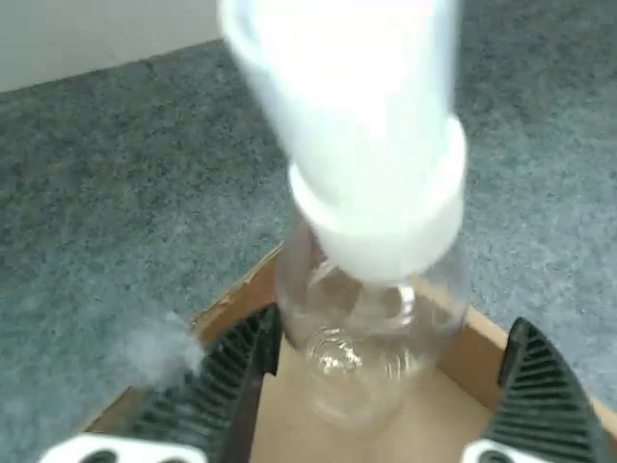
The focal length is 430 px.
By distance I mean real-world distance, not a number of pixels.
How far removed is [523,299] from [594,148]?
9.5 cm

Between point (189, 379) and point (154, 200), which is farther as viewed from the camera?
point (154, 200)

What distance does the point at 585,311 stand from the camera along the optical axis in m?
0.175

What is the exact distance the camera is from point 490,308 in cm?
17.6

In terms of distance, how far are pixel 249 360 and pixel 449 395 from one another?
0.091 m

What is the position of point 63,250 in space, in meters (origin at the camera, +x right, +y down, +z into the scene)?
(-0.111, 0.008, 0.189)

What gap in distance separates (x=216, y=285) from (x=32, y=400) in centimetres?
7.7

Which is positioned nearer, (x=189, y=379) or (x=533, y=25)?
(x=189, y=379)

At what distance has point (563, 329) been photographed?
17.2 cm

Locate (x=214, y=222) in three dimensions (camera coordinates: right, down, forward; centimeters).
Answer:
(-4.7, -0.4, 19.6)

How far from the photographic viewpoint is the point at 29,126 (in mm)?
222

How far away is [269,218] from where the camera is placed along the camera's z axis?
0.196 metres

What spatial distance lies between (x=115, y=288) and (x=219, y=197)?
59mm

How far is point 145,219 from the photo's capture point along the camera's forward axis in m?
0.196

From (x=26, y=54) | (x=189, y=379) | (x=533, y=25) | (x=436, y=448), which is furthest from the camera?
(x=533, y=25)

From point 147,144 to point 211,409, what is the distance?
0.166 m

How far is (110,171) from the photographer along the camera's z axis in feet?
0.686

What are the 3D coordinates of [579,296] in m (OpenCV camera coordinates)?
(0.106, 0.026, 0.178)

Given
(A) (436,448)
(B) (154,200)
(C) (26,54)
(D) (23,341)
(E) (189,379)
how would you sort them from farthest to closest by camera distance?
(C) (26,54) → (B) (154,200) → (D) (23,341) → (A) (436,448) → (E) (189,379)

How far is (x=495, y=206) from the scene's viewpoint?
7.83 inches

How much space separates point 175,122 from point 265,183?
6.1 centimetres

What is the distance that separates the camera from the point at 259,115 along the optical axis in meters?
0.226

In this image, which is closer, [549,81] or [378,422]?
[378,422]
